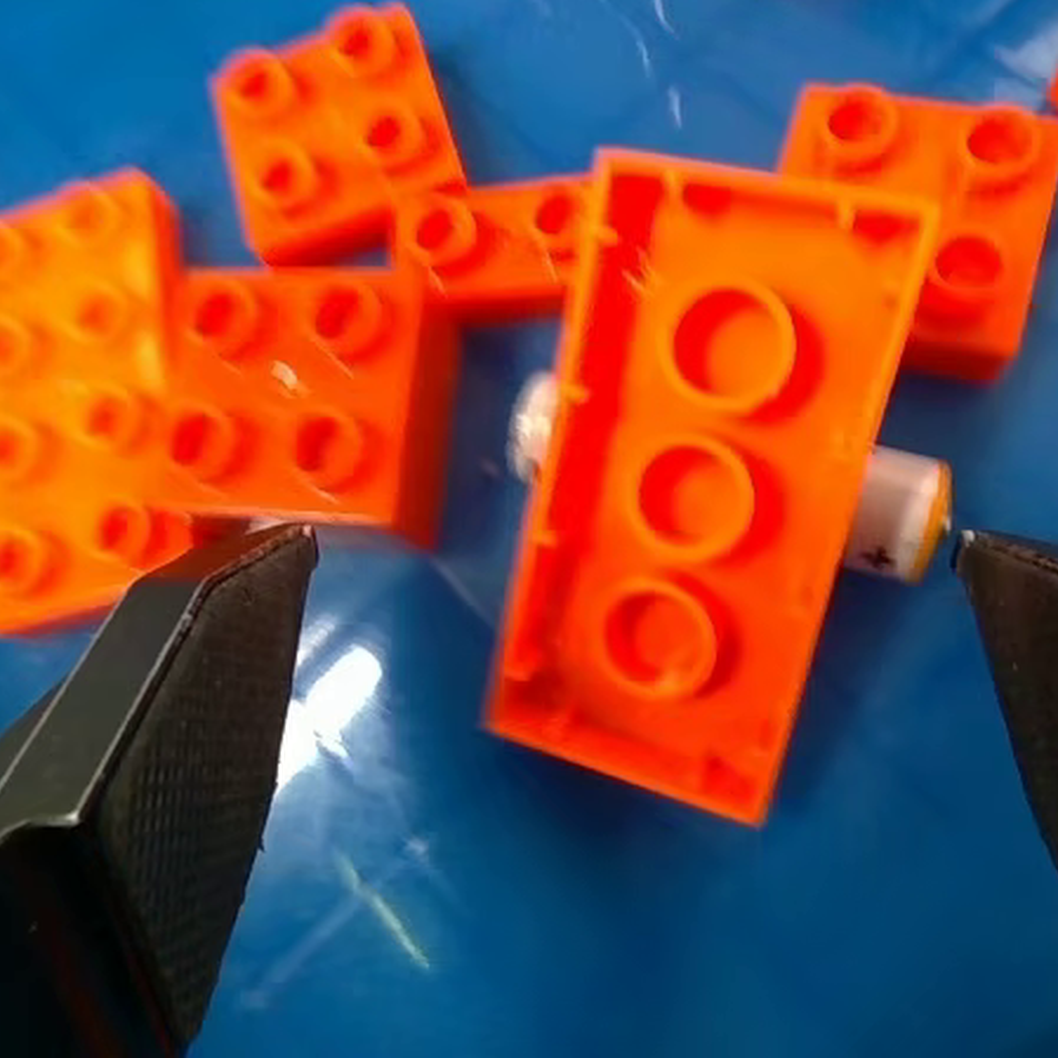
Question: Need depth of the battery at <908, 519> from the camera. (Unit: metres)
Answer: 0.103

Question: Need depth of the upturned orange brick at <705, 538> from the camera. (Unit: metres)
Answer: 0.097

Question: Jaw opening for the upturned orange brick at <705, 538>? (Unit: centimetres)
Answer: 3.2

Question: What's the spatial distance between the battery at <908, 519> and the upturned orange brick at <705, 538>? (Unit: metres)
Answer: 0.024

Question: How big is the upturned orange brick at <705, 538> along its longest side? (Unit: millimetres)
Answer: 66

